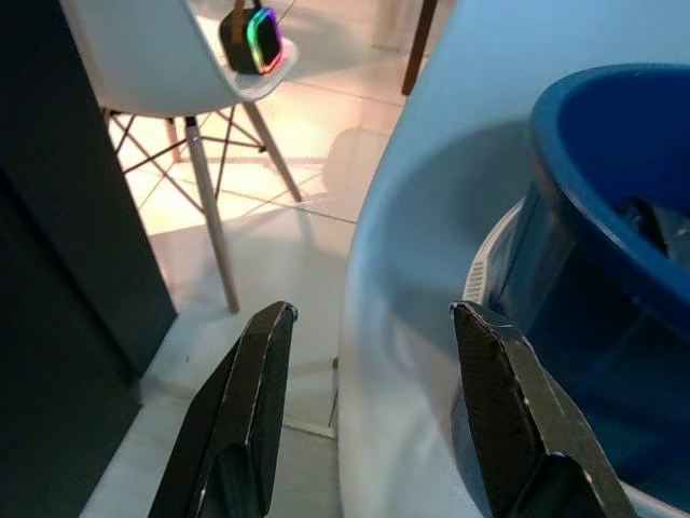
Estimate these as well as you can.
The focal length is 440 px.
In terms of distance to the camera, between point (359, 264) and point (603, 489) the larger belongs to point (359, 264).
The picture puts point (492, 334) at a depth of 8.9 cm.
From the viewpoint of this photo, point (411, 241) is 42.7 cm away.
